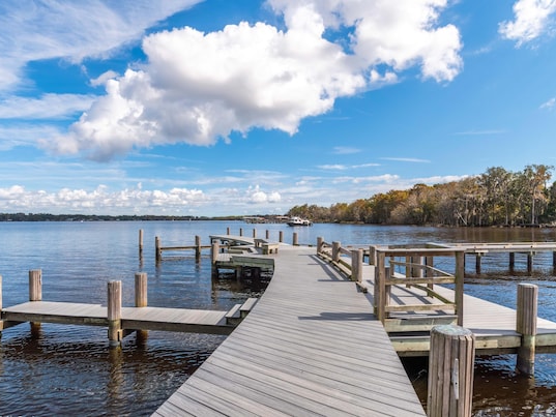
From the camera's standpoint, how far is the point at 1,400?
712 centimetres

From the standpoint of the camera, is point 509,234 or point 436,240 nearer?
point 436,240

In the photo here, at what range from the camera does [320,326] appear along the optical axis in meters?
7.01

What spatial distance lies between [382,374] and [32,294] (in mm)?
10705

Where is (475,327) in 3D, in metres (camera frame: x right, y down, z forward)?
(4.20, 2.54, 7.83)

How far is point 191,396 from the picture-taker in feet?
14.1

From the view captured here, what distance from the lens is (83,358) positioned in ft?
30.0

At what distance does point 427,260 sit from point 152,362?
9.30 metres

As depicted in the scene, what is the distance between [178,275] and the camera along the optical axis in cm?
2289

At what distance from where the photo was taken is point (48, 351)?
9.72 metres

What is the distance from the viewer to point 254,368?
16.6ft

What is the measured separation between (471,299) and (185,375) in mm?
7980

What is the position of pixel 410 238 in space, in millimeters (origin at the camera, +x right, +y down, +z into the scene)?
(19155, 4415, 53015)

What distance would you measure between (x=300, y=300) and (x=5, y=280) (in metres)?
21.2

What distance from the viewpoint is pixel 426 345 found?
277 inches

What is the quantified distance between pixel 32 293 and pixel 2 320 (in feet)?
3.37

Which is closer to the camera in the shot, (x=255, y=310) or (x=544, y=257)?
(x=255, y=310)

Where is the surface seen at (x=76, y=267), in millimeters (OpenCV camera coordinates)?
(-15119, 4447, 26442)

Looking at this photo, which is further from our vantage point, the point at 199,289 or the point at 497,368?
the point at 199,289

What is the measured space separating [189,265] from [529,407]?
23699 millimetres

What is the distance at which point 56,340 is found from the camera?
10.5m

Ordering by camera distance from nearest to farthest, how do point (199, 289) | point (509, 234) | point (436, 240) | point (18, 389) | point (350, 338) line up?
point (350, 338) → point (18, 389) → point (199, 289) → point (436, 240) → point (509, 234)

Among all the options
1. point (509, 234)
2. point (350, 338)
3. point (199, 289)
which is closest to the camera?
point (350, 338)
